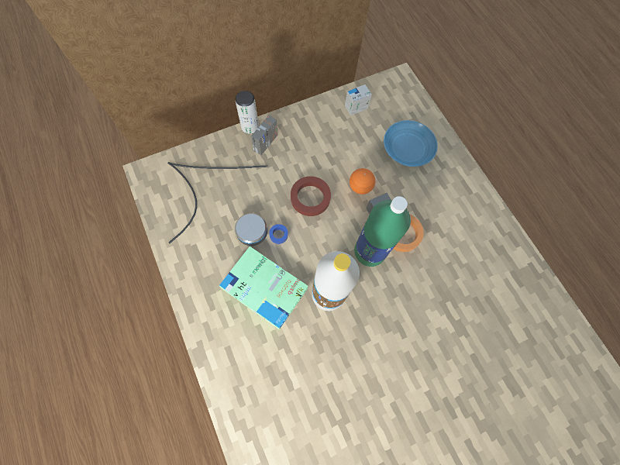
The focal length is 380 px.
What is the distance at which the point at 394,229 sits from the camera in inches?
30.81

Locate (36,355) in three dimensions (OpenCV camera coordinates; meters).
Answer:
(-1.146, 0.514, 1.586)

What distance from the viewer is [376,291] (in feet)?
3.264

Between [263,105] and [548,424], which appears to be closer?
[548,424]

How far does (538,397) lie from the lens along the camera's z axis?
36.16 inches

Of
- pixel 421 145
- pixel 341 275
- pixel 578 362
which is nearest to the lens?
pixel 341 275

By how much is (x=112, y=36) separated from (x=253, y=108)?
1.425 ft

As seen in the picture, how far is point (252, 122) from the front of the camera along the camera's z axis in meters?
1.094

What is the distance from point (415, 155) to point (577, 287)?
1233mm

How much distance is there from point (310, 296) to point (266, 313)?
12.4 centimetres

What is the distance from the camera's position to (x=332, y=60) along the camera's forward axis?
60.05 inches

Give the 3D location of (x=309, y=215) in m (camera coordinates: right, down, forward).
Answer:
(-0.001, -0.048, 1.054)

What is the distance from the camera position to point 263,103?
157.0 cm

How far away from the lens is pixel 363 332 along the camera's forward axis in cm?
95.7

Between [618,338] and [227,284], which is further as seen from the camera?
[618,338]

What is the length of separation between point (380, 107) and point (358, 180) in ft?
1.030

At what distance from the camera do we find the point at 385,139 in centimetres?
112.8

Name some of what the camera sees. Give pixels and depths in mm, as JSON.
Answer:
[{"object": "bowl", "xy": [410, 143], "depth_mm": 1151}, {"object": "can", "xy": [246, 111], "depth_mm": 1047}, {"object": "box", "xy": [357, 99], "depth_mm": 1123}, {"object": "bottle", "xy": [382, 231], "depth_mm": 794}]
